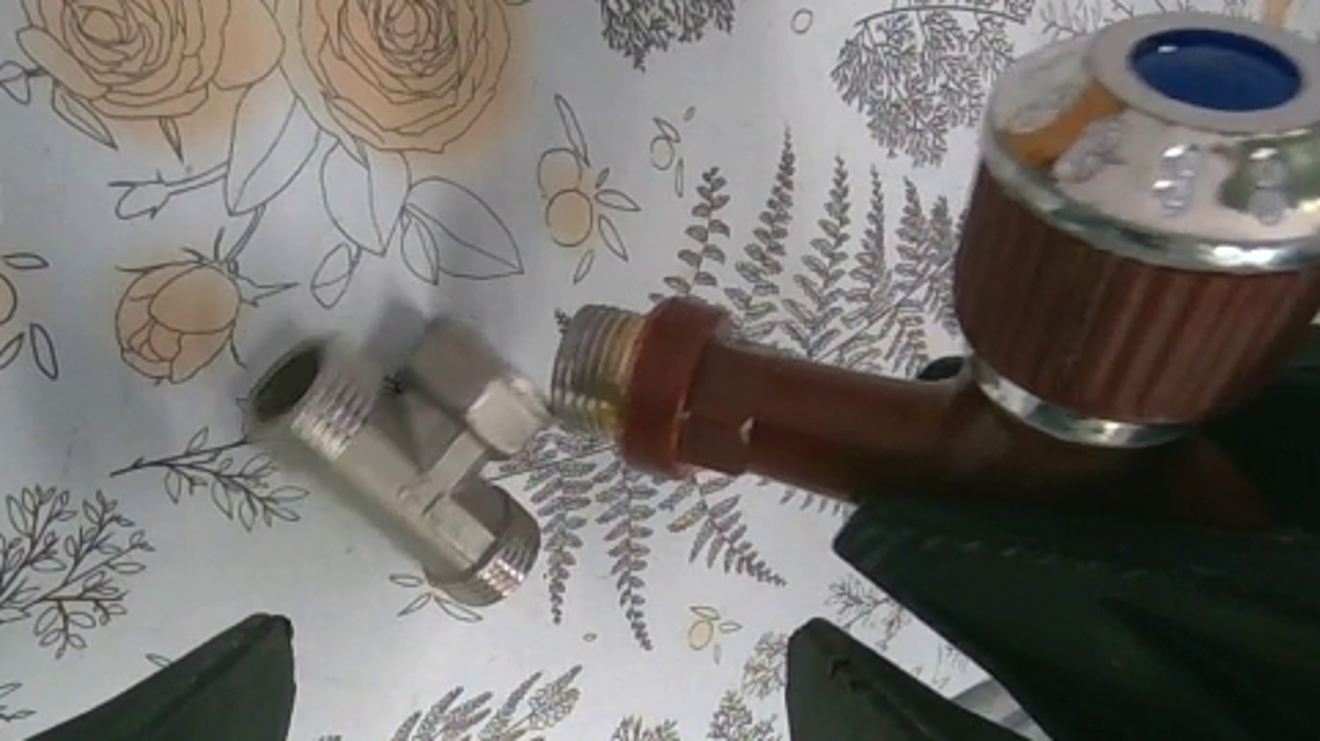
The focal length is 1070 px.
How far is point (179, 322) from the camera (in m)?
0.153
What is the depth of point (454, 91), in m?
0.170
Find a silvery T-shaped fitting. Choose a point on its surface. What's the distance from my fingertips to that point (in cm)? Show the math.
Where the fingertips would meet: at (533, 640), depth ~ 14.9 cm
Silvery T-shaped fitting: at (404, 440), depth ~ 16.9 cm
Ahead = object depth - fingertip depth = 16.9 - 14.9 = 2.0 cm
Right of the fingertips ~ -2.1 cm
Down from the fingertips ~ -2.9 cm
Straight-line distance = sqrt(ahead**2 + right**2 + down**2) = sqrt(2.0**2 + (-2.1)**2 + (-2.9)**2) = 4.1 cm
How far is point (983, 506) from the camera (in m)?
0.138
